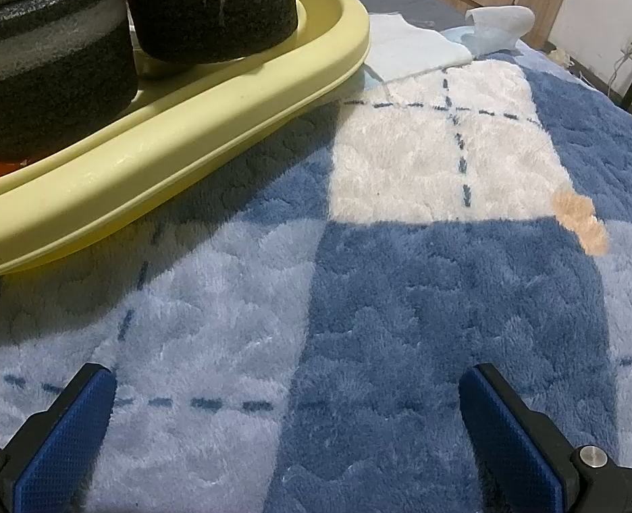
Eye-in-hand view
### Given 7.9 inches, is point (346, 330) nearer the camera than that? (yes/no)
Yes.

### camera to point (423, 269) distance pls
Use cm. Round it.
Approx. 12 centimeters.

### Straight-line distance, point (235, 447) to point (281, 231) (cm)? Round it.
Approx. 7 centimeters.

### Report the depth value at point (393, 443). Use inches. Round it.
Approx. 4 inches.

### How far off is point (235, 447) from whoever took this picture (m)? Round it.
Approx. 0.09 meters.

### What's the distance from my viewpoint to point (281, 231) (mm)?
Approx. 131 millimeters.

